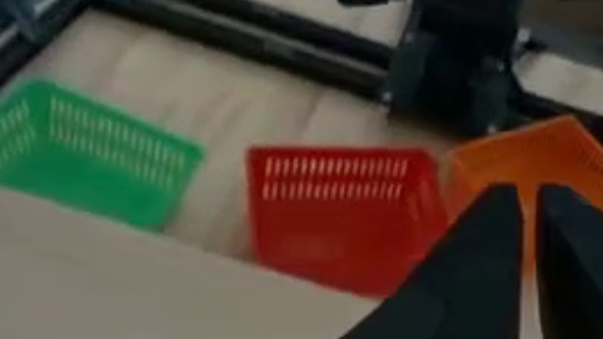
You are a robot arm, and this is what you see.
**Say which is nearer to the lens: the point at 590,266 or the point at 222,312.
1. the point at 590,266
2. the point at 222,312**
1

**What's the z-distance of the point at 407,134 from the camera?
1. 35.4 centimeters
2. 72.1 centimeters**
2

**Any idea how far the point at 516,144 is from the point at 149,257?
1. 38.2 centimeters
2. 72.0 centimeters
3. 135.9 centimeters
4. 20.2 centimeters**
1

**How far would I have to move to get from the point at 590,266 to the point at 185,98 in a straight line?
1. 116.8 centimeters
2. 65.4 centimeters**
2

